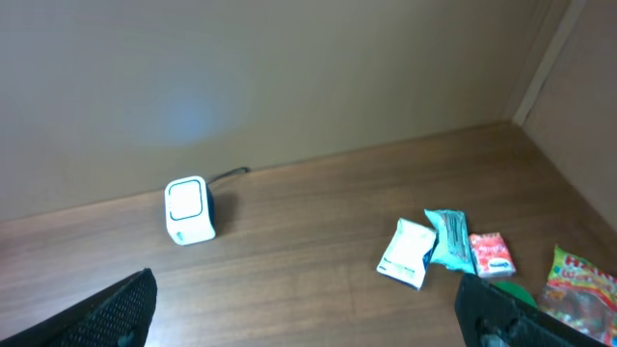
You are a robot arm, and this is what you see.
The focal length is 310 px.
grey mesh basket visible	N
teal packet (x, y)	column 450, row 239
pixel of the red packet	column 490, row 253
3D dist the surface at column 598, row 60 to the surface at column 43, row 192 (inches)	46.5
